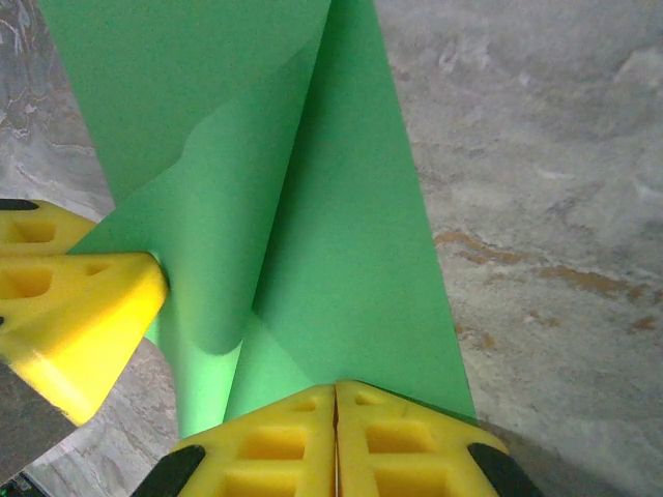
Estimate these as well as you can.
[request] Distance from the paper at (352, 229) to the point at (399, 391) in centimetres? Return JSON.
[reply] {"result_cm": 3.5}
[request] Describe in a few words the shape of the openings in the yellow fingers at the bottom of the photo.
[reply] Roughly rectangular, with rounded corners
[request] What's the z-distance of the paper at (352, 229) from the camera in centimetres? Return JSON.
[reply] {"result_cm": 7.7}
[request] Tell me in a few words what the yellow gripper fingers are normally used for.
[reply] Gripping and holding objects
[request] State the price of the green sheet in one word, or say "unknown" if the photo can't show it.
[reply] Unknown
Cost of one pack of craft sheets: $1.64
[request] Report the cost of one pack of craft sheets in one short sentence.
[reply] One pack of craft sheets costs $1.64.
